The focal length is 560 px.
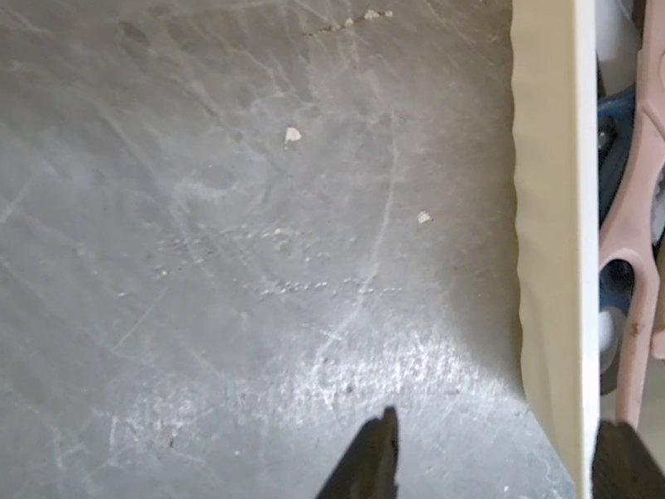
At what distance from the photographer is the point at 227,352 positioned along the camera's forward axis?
19.1cm

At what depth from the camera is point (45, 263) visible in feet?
0.580

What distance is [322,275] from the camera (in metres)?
0.188

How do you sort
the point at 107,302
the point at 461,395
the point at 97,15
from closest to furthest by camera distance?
the point at 97,15, the point at 107,302, the point at 461,395

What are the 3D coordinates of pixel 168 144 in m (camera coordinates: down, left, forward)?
(-0.029, 0.044, 0.172)

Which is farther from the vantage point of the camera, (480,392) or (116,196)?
(480,392)

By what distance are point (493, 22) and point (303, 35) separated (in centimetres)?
6.2

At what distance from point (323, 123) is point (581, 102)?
84 mm

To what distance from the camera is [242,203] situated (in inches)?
7.04

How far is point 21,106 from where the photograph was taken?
16.5cm

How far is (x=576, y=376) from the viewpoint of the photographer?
139 mm

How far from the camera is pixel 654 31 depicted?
0.154 meters

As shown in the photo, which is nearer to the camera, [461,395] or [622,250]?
[622,250]

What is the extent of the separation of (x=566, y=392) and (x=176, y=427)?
116mm

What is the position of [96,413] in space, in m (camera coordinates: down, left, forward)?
(0.040, 0.062, 0.191)

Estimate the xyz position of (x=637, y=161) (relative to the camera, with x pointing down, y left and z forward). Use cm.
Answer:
(-2.5, -9.7, 16.0)

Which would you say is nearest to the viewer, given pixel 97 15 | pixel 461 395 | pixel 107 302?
pixel 97 15

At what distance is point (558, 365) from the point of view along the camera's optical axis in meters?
0.154

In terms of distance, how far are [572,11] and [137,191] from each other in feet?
0.415

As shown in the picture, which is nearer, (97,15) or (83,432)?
(97,15)

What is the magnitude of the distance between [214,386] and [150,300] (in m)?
0.032

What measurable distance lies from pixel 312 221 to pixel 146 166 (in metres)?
0.047

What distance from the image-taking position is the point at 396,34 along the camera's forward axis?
169mm
